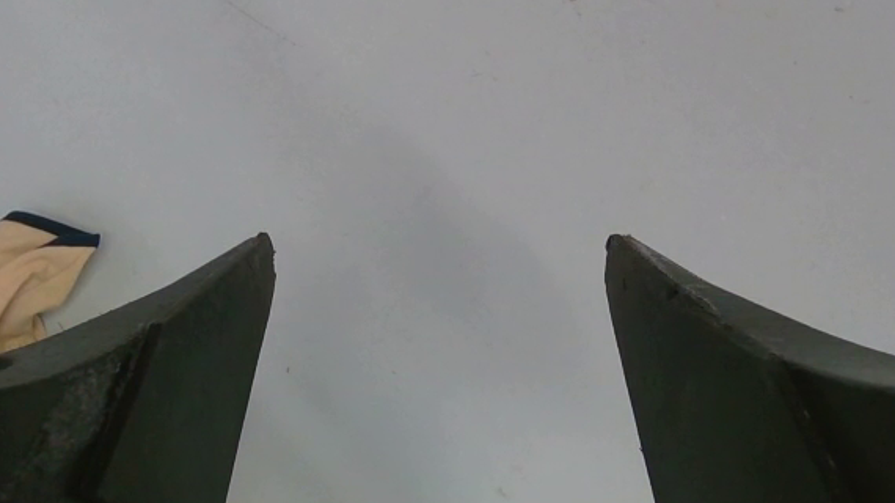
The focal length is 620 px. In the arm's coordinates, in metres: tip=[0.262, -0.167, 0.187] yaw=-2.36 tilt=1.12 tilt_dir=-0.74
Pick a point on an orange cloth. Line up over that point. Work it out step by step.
Orange cloth: pixel (22, 272)
Where the gripper would land: (477, 288)
Gap right in the picture ≈ -0.229 m
Gap up in the picture ≈ 0.009 m
Picture right, in the arm's axes = (cos(yaw), sin(yaw)) = (cos(-2.36), sin(-2.36)) = (-0.710, -0.704)
Picture up, in the arm's axes = (-sin(yaw), cos(yaw)) = (0.704, -0.710)
Move = gap right × picture right + gap up × picture up = -0.229 × (-0.710, -0.704) + 0.009 × (0.704, -0.710) = (0.169, 0.155) m
Target = tip + move = (0.262, -0.167) + (0.169, 0.155) = (0.431, -0.012) m
Distance to move = √(0.169² + 0.155²) = 0.229 m
Lined up already (within 0.02 m)? 0.229 ≥ 0.02, so no
